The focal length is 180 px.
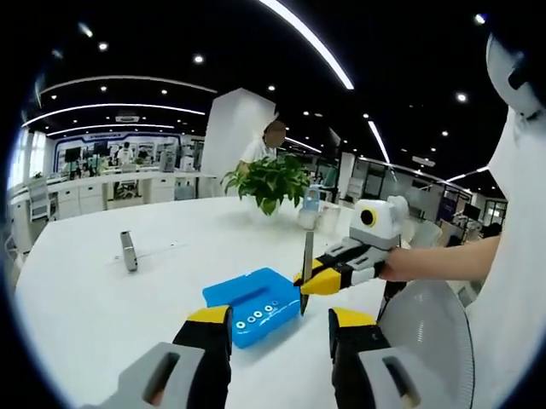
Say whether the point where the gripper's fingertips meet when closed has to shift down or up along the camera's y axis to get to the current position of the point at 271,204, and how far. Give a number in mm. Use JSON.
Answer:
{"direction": "up", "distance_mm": 131}

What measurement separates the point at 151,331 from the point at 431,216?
6045 millimetres

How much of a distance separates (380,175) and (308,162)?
7.710 feet

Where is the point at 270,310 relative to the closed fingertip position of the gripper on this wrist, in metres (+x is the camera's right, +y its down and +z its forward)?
(-0.031, 0.119, 0.209)

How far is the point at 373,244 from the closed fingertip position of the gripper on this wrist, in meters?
0.174

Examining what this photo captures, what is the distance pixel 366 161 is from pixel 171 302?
5957mm

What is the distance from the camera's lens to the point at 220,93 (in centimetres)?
294.6

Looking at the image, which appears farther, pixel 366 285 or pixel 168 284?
pixel 366 285

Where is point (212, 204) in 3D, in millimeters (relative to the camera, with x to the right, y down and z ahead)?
(-428, -98, 1020)

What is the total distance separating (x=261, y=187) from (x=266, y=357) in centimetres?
63.5

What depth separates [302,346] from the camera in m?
0.254

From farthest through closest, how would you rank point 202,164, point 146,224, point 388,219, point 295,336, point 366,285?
point 202,164, point 146,224, point 366,285, point 295,336, point 388,219

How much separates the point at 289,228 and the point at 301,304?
0.641 meters

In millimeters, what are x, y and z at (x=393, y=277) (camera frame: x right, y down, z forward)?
(181, 93, 247)

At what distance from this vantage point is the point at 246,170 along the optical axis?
2.485 feet

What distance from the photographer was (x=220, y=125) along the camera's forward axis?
2.980m

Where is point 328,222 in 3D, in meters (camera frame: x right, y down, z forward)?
(0.200, 0.007, 0.804)

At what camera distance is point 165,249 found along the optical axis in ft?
1.505

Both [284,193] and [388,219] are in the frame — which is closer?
[388,219]

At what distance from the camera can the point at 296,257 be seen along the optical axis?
1.878 ft

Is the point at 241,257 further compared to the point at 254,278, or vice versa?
the point at 241,257

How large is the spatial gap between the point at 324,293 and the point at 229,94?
380.0cm

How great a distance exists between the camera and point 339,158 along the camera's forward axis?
207.3 centimetres

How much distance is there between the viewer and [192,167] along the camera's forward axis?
3.165 metres

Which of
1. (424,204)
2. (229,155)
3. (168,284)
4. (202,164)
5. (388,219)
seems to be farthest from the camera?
(424,204)

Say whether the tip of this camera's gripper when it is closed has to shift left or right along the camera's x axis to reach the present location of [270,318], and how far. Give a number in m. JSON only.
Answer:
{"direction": "left", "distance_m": 0.024}

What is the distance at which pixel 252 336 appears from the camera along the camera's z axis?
0.768 ft
